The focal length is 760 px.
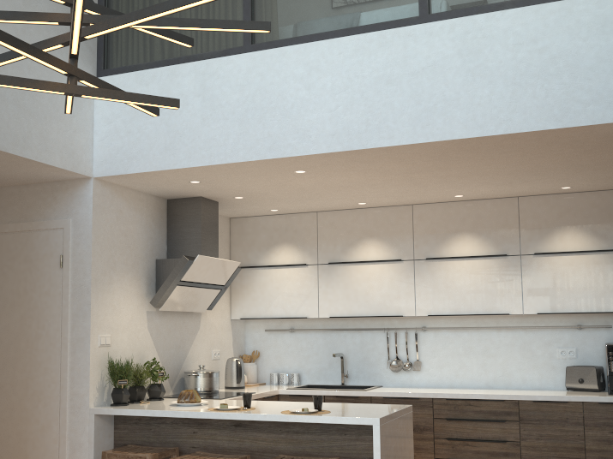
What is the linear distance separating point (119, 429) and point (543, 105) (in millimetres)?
3397

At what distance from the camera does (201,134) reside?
489 cm

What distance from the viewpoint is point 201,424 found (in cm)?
489

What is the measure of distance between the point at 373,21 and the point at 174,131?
1.45m

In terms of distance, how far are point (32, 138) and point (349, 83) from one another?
196cm

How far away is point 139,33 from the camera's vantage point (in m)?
5.22

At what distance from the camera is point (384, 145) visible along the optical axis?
4.44 meters

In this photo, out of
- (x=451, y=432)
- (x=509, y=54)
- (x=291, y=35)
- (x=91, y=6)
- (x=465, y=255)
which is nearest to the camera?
(x=91, y=6)

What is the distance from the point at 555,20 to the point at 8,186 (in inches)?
149

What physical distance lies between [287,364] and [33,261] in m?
2.70

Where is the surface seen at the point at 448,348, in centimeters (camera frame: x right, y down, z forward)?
(122, 103, 654)

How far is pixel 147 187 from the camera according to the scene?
5.53 m

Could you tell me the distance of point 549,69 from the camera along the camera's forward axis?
416 centimetres

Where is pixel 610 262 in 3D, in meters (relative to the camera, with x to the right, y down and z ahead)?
(2.32, 0.25, 5.87)

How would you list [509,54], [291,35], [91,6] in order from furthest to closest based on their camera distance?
1. [291,35]
2. [509,54]
3. [91,6]

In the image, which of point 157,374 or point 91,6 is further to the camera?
point 157,374

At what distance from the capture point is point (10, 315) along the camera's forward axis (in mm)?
5278

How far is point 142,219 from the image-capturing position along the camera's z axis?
225 inches

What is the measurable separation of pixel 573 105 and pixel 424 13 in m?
1.02

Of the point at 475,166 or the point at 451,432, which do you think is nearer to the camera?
the point at 475,166

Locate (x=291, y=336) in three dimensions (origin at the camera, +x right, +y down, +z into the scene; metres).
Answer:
(-0.14, 1.00, 7.07)

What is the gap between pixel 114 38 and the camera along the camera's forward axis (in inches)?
208

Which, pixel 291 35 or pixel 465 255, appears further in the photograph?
pixel 465 255
